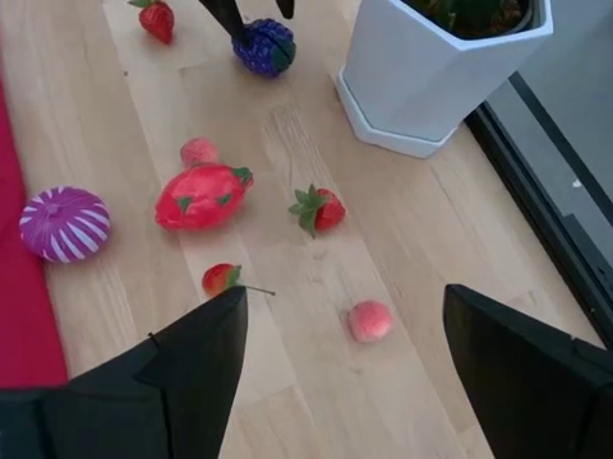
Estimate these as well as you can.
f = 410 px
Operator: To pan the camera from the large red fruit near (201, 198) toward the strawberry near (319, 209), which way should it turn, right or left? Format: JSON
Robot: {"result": "right"}
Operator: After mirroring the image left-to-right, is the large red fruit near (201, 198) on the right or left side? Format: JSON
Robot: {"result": "right"}
